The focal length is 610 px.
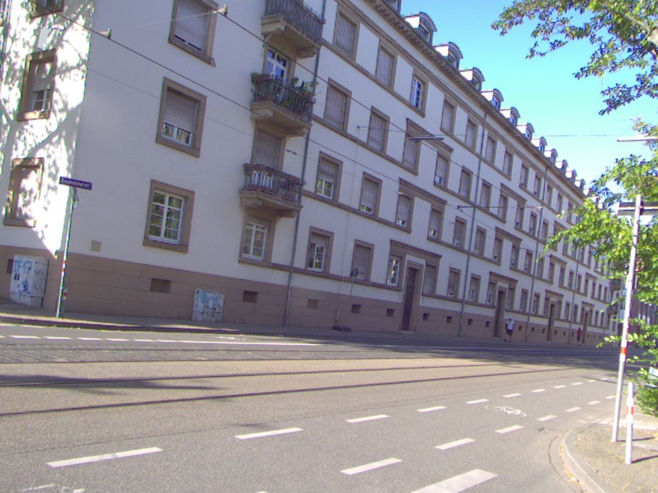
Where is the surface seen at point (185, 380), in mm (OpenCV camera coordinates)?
(-2209, 2004, 9465)

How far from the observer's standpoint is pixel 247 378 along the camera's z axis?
34.5 feet

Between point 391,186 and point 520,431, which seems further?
point 391,186

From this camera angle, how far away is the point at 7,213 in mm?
19867

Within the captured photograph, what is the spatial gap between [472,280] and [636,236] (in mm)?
33647

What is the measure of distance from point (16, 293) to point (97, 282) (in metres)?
2.18

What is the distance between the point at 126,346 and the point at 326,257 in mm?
15483

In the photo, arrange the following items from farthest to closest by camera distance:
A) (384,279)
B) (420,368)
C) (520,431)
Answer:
(384,279) > (420,368) > (520,431)

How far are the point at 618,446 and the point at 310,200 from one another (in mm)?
19793

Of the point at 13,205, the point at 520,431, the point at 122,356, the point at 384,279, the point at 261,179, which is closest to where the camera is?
the point at 520,431

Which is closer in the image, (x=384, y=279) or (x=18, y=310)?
(x=18, y=310)

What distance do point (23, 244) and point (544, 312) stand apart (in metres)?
47.8

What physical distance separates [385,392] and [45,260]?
38.8ft

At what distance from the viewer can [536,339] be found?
53.7m

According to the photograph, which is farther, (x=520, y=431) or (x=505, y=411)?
(x=505, y=411)

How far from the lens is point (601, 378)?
21272mm

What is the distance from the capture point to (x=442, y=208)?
36720 mm

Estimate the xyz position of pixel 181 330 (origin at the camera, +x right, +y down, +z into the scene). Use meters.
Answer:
(-4.44, 2.49, 18.68)

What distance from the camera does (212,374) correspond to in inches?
409

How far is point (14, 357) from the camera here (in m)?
9.73

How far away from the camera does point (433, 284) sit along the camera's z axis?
36.7 m

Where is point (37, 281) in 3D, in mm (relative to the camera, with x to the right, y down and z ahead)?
(-8233, 1001, 17892)

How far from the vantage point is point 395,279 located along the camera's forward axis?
3337cm
